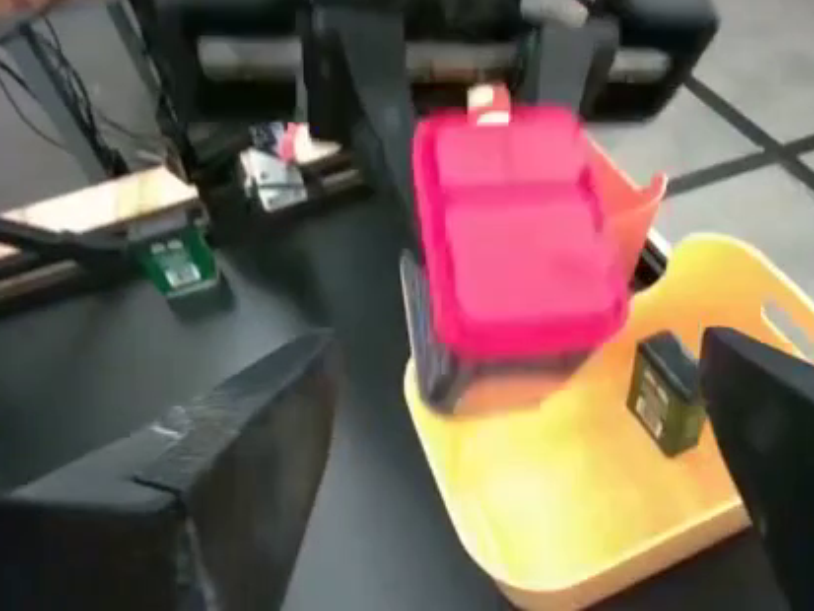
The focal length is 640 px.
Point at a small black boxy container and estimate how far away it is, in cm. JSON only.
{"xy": [665, 391], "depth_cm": 45.3}
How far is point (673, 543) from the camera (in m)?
0.347
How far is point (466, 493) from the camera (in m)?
0.475
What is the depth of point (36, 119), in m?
2.712
